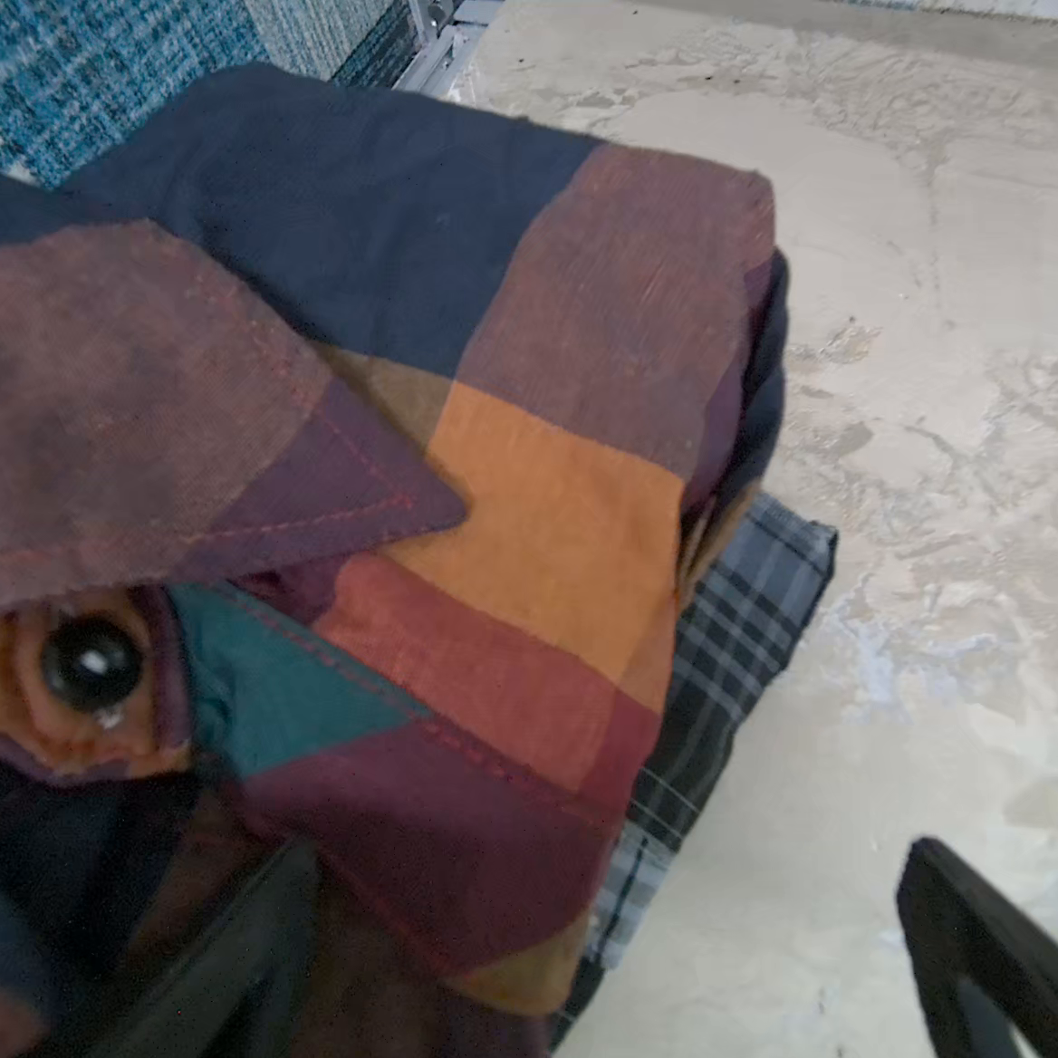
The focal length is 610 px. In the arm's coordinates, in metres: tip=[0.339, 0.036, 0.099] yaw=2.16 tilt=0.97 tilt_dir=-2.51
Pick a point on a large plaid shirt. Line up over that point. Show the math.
Large plaid shirt: pixel (339, 390)
Spot straight below the gripper: (597, 876)
Error right in the image: about -0.045 m
Error up in the image: about 0.072 m
Image right, in the arm's axes = (cos(yaw), sin(yaw)) = (cos(2.16), sin(2.16)) = (-0.556, 0.831)
Image up, in the arm's axes = (-sin(yaw), cos(yaw)) = (-0.831, -0.556)
Move = error right * image right + error up * image up = -0.045 * (-0.556, 0.831) + 0.072 * (-0.831, -0.556) = (-0.035, -0.077) m
Goal = tip + move = (0.339, 0.036) + (-0.035, -0.077) = (0.304, -0.041) m
Length of the move = sqrt((-0.035)^2 + (-0.077)^2) = 0.085 m
Lined up before the move (within 0.02 m)? 0.085 >= 0.02, so no
